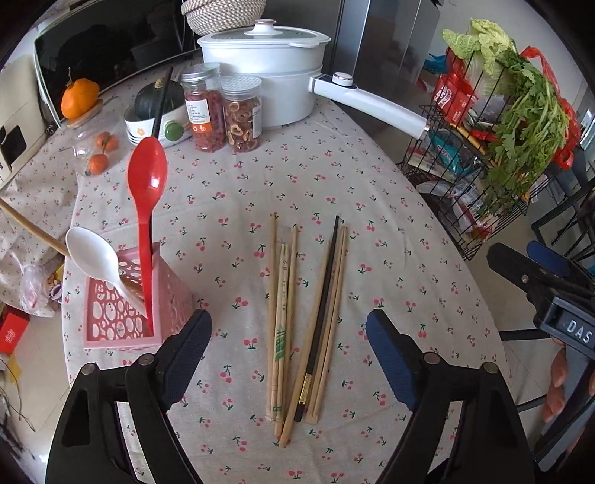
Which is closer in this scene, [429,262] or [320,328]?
[320,328]

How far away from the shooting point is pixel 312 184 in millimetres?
326

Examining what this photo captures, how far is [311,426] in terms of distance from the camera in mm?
178

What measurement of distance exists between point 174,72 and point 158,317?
0.640m

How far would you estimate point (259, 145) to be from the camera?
1.176ft

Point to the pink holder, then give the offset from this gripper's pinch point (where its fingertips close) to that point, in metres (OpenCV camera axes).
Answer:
(123, 317), offset (-0.161, 0.028, 0.039)

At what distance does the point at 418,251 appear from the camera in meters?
0.284

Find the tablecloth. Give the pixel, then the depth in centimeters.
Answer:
[391, 242], 28.8 centimeters

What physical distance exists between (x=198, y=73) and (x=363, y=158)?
305 mm

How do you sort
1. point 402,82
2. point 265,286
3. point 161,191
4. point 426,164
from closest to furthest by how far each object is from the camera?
point 161,191
point 265,286
point 426,164
point 402,82

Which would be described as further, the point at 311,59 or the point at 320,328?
the point at 311,59

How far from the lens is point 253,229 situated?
0.283 metres

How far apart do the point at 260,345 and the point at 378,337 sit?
0.151 meters

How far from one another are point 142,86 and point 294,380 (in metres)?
0.689

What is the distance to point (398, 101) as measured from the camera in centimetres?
89.7

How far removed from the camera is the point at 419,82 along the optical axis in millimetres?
1675

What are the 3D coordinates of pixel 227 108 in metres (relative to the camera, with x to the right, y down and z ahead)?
(-0.093, -0.208, 0.276)

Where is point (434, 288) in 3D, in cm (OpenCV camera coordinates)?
(19.1, 4.9, 25.8)

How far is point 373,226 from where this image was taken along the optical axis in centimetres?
29.8
